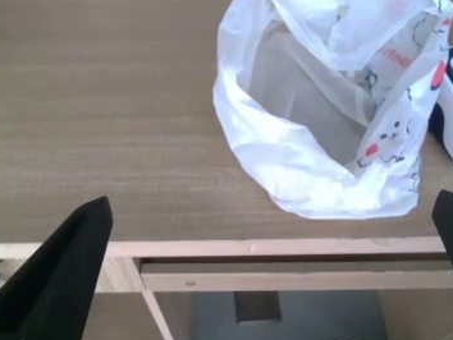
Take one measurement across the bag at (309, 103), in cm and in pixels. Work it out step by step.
Actual size ≈ 20.4 cm
Edges: (214, 103), (434, 103)
Size in pixels = 434 − 214 = 220 px
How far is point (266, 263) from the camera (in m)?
0.463
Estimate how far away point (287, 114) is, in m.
0.451
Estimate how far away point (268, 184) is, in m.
0.379
